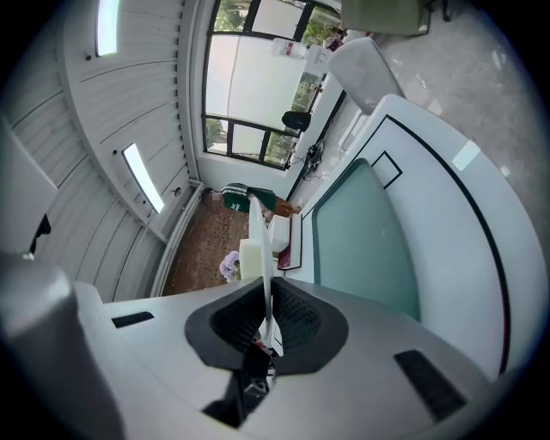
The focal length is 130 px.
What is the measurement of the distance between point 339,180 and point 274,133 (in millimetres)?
2807

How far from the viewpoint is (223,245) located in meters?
3.017

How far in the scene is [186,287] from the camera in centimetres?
231.4

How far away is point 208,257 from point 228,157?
2464 millimetres

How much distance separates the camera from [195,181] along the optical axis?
10.557 feet

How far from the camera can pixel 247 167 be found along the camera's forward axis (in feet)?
9.786

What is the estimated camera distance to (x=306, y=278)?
0.397 metres

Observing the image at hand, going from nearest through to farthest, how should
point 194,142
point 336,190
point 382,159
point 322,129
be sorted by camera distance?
1. point 382,159
2. point 336,190
3. point 322,129
4. point 194,142

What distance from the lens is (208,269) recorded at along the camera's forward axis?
2652mm

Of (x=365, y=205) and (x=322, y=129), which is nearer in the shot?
(x=365, y=205)

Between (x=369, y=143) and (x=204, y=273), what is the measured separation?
326.6 cm

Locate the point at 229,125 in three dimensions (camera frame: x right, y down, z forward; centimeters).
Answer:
(-95.1, -200.6, 242.5)

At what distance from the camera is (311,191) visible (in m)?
2.383

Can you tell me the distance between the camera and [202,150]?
287.8 centimetres

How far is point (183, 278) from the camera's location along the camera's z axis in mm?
2386

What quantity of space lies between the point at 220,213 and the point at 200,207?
599 millimetres

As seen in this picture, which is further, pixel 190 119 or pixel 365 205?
pixel 190 119

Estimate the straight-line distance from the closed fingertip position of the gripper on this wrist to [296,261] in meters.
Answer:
0.376

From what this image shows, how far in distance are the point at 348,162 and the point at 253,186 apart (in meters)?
3.334

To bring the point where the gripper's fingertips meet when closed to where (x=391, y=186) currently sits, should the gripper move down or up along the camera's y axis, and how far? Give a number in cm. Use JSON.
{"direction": "up", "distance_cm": 10.4}

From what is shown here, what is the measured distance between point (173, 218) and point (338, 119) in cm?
406.9

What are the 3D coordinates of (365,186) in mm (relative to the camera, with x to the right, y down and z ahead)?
(190, -63, 232)

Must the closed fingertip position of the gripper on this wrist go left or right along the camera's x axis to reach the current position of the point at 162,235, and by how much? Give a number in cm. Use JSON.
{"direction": "left", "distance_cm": 227.0}

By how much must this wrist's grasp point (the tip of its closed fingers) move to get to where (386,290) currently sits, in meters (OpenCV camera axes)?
(0.174, 0.057, 0.035)

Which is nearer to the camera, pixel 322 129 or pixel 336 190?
pixel 336 190

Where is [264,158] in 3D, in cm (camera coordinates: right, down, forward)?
(-23.0, -146.3, 310.2)

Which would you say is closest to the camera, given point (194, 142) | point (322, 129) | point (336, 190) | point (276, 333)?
point (336, 190)
